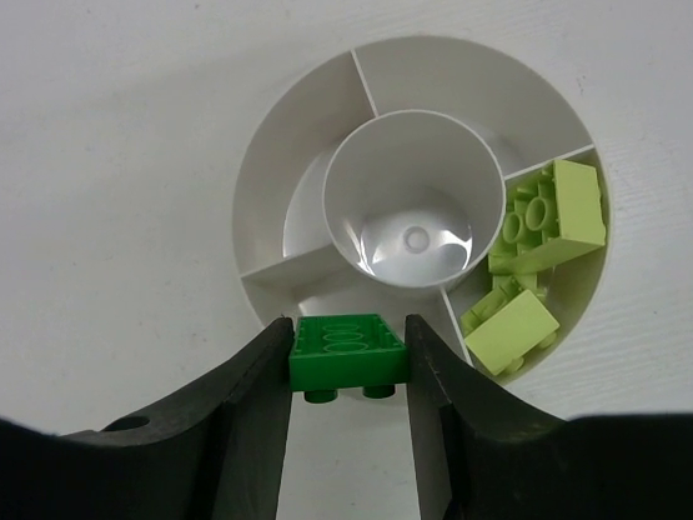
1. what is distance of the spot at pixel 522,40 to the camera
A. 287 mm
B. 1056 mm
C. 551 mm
A.
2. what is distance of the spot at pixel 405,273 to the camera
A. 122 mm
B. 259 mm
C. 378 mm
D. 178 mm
B.
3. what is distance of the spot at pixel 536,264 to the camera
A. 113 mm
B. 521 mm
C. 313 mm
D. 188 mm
D.
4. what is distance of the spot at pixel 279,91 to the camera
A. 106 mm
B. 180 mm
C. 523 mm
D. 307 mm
D.
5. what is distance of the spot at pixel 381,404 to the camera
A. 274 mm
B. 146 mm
A.
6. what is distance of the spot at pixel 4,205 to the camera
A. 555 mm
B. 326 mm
B.
